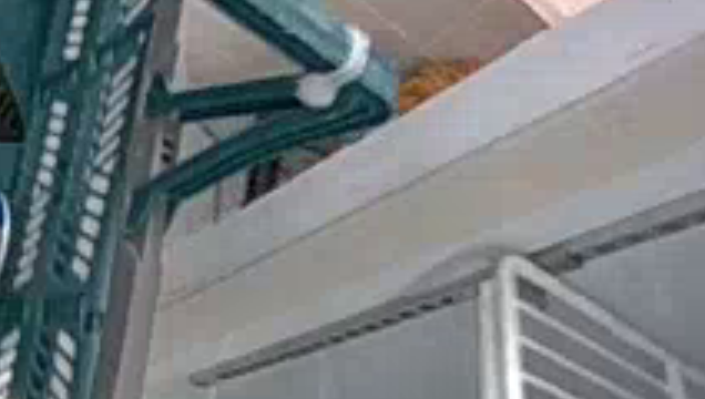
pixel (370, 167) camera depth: 330 millimetres
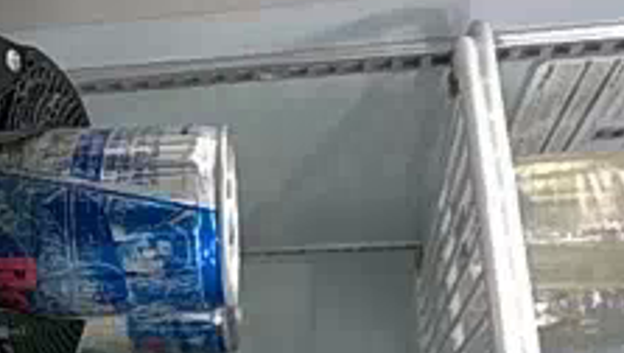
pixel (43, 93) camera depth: 158 millimetres
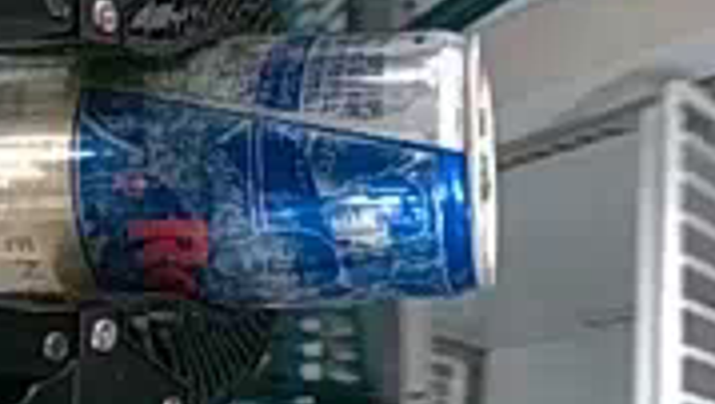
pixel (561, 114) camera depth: 377 millimetres
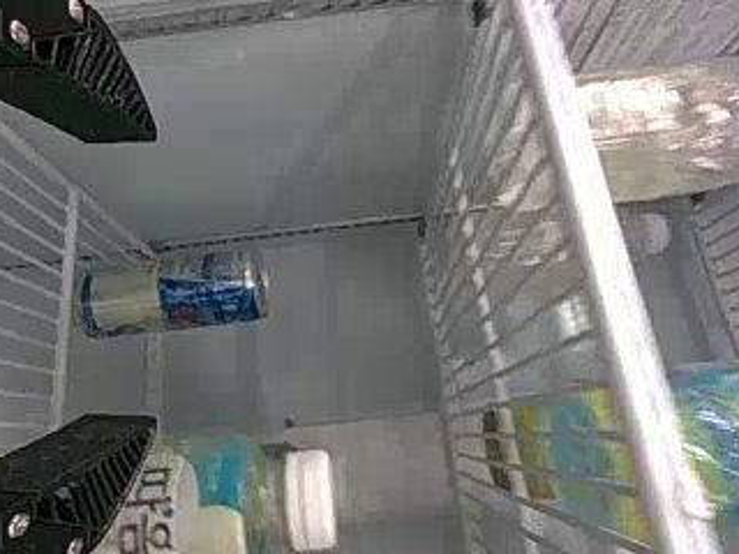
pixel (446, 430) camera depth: 463 millimetres
